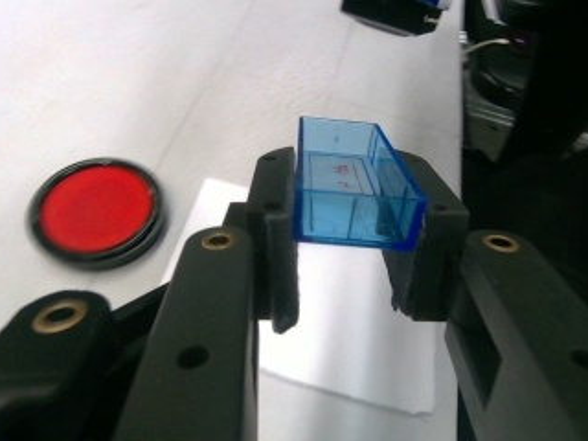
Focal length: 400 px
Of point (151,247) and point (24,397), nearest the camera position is point (24,397).
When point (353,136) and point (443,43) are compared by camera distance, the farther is point (443,43).
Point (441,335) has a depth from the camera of 218mm.
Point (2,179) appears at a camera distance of 239mm.
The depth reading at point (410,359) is 209mm.
